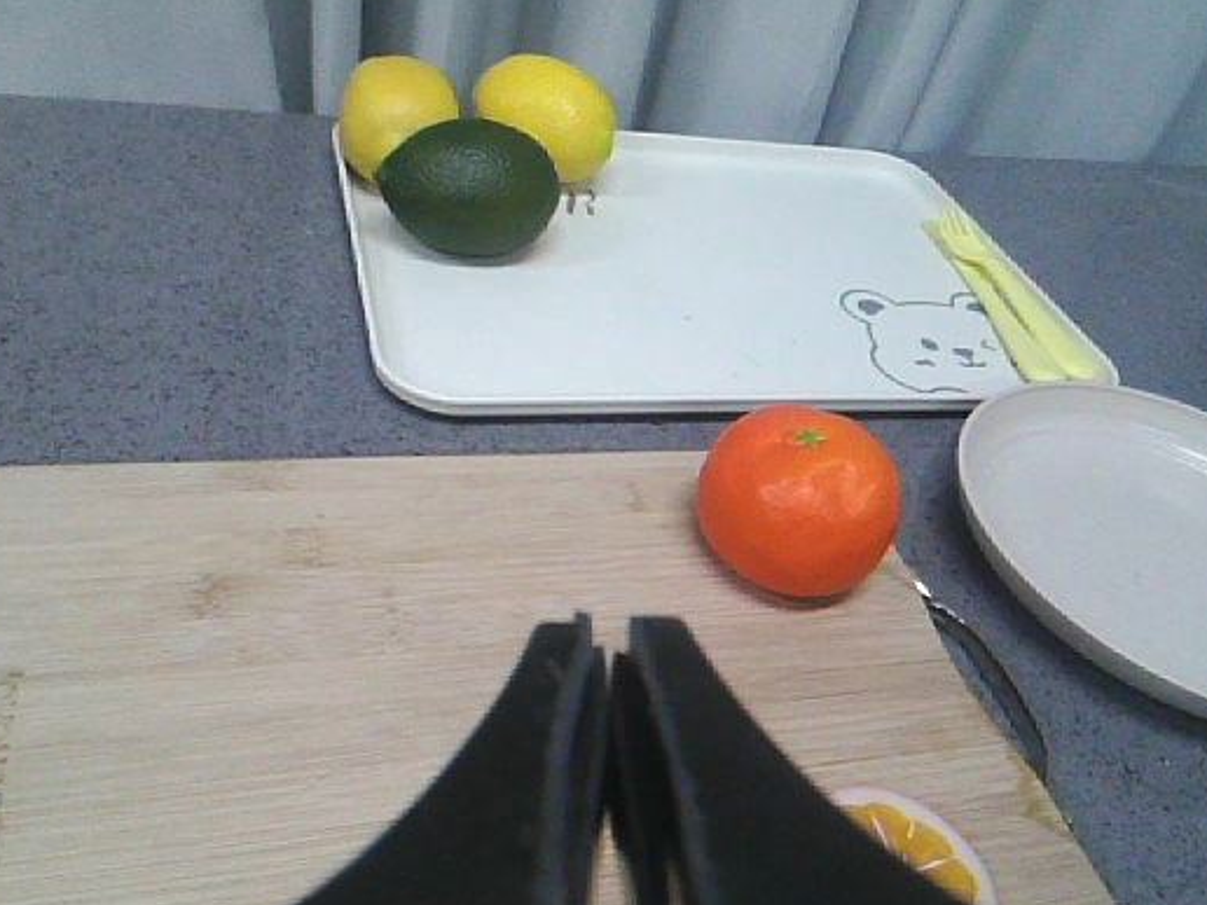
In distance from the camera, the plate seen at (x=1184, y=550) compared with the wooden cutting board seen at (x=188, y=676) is farther.
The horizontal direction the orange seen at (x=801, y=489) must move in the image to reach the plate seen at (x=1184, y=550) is right.
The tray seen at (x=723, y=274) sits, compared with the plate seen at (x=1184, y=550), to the left in the photo.
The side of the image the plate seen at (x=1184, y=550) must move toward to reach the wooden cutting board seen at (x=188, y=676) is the left.
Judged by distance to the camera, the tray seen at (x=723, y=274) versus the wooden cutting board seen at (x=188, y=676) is farther.
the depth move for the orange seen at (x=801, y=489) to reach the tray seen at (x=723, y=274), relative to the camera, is farther
